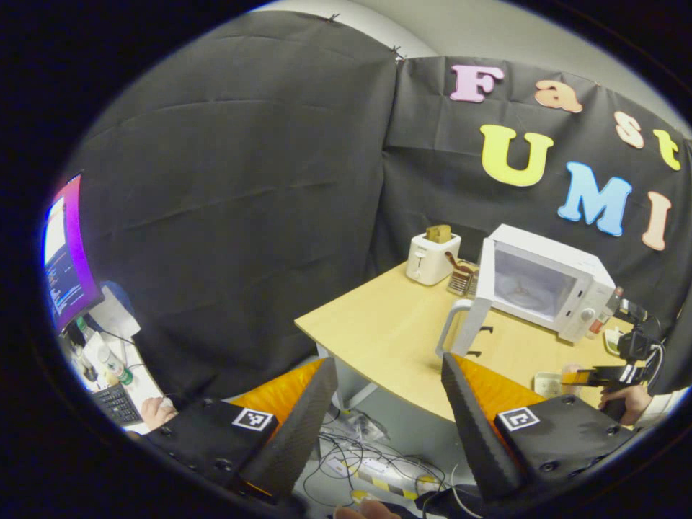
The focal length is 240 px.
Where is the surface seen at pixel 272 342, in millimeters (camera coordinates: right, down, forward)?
(-363, 434, 983)

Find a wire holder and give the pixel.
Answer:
(464,278)

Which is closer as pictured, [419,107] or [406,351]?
[406,351]

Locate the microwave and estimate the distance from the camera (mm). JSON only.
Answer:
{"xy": [547, 285], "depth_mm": 576}

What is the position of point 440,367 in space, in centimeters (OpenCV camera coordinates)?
(21.3, 29.5, 46.0)

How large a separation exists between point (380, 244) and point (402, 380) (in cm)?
98.4

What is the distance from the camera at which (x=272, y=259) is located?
0.889 m

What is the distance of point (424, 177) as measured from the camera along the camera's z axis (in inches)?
42.69

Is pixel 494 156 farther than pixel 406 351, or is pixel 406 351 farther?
pixel 494 156

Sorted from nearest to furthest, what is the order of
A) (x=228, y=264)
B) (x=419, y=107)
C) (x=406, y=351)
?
1. (x=406, y=351)
2. (x=228, y=264)
3. (x=419, y=107)

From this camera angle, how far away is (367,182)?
3.646 feet

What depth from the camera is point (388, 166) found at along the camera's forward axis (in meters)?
1.145

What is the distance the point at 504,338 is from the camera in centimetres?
52.2

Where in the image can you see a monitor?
[68, 252]

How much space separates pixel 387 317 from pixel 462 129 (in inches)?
42.68

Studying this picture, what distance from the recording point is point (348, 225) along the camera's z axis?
1122mm

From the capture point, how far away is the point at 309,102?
2.381 feet

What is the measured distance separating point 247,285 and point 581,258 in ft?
4.047

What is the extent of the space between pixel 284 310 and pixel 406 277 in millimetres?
565

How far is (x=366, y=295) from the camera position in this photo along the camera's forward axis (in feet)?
2.460

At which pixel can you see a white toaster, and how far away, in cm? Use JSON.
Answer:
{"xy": [432, 258], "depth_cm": 75.6}
